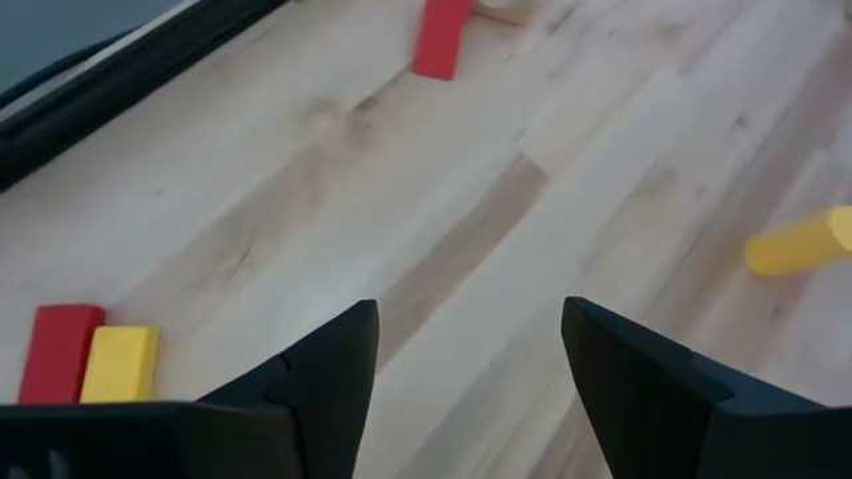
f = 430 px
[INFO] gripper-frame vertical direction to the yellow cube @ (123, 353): Down.
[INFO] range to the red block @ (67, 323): 217 mm.
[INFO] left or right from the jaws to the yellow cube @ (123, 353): Left.
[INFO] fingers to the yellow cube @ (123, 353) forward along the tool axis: 85 mm.
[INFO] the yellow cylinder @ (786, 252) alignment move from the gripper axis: 210 mm to the right, 40 mm down.
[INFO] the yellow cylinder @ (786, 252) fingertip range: 262 mm.
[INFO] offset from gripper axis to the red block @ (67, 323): 195 mm to the left, 57 mm down.
